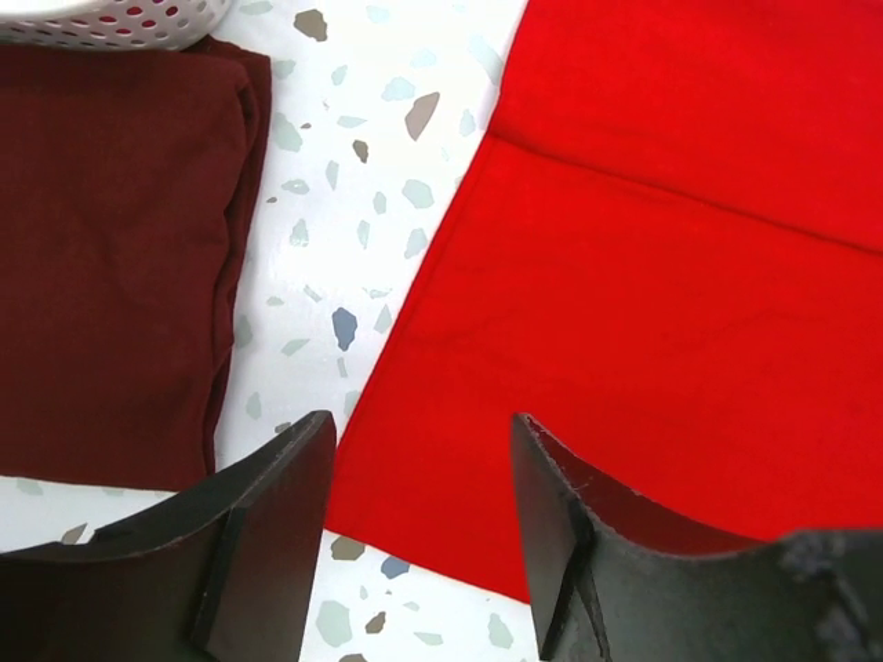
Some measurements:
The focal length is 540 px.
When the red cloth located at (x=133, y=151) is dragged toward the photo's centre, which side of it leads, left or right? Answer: Right
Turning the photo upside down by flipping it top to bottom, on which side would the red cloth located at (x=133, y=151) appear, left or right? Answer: Left
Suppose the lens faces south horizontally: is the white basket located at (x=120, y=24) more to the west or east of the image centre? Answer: East
